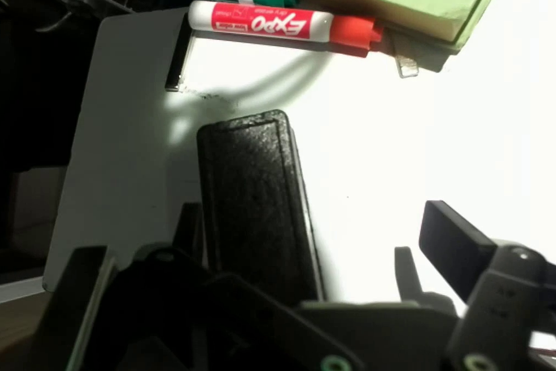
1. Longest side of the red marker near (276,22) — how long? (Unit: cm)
11.8 centimetres
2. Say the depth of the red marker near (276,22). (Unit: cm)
23.4 centimetres
